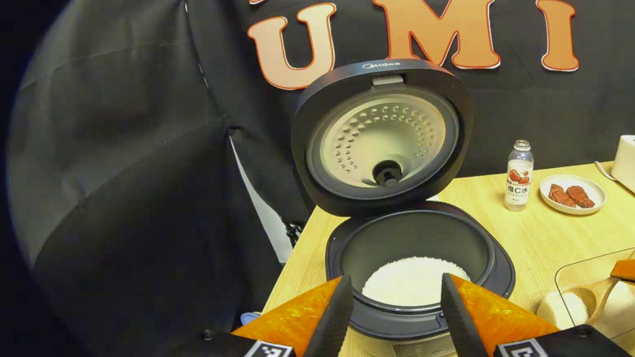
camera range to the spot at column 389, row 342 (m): 0.196
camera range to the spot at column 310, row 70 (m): 0.735
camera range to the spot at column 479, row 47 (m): 0.516
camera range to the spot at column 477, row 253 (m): 0.277
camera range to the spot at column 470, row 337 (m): 0.068
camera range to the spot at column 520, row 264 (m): 0.348
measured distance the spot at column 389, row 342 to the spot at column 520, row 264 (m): 0.344
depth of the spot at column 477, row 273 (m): 0.266
